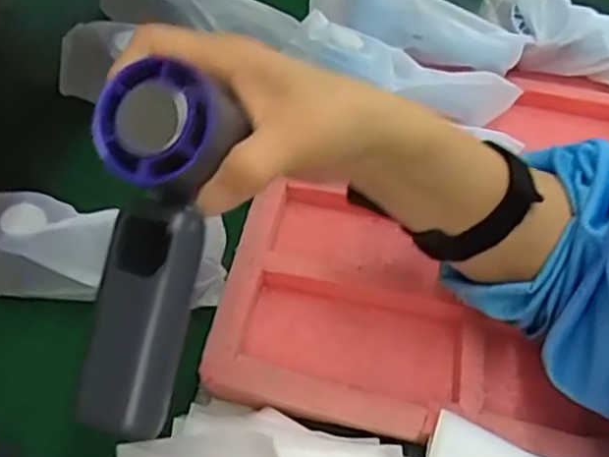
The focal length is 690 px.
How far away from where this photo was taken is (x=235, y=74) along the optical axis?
302 mm

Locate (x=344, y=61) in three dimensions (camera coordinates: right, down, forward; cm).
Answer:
(3.1, -13.0, 53.7)

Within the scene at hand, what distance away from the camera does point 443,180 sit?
0.36m

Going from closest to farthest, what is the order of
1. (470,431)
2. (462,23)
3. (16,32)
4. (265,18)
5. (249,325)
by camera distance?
(470,431) → (249,325) → (462,23) → (265,18) → (16,32)

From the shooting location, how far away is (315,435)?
0.41 m

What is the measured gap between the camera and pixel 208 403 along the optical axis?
0.44 metres

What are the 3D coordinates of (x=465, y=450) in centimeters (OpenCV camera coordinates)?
(9.2, 12.8, 39.2)

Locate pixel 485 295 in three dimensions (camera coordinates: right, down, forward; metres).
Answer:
(0.110, 0.041, 0.414)

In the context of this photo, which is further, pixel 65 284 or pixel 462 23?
pixel 462 23

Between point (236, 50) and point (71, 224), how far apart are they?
8.88 inches

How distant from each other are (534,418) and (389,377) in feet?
0.31

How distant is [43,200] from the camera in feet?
1.58

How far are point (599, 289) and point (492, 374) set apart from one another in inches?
4.19

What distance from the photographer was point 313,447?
40.4cm

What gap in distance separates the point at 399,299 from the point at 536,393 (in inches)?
4.20

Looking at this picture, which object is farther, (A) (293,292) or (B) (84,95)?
(B) (84,95)

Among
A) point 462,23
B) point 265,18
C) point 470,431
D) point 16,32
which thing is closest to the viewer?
point 470,431

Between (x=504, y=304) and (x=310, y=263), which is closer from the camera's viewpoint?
(x=504, y=304)

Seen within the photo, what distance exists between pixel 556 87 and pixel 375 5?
0.575ft

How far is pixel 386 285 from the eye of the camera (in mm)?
478

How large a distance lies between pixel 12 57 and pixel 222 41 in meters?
0.56

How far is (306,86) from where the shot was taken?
0.31m

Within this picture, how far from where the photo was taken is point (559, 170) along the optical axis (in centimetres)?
42.2
